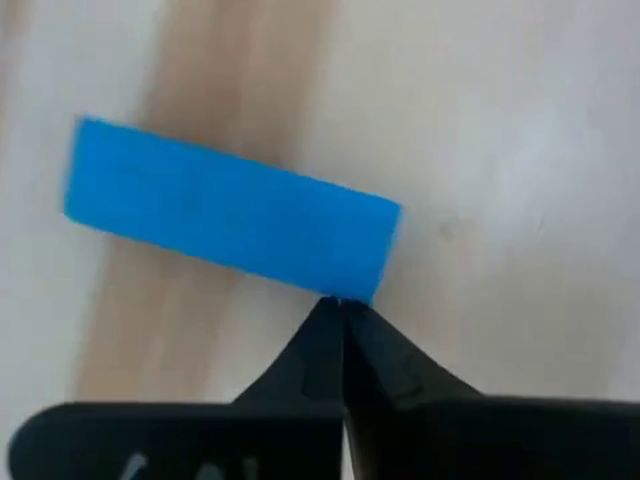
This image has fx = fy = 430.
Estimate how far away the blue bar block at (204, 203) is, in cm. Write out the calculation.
Actual size ≈ 7.3 cm
Endpoints: (71, 166), (387, 255)
Size in pixels = sqrt((387 - 71)^2 + (255 - 166)^2) = 328 px
Depth = focal length * actual size / size in pixels = 430 * 7.3 / 328 = 9.6 cm
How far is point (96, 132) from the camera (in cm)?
9.6
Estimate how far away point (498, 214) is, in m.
0.109
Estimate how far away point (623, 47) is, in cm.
10.1
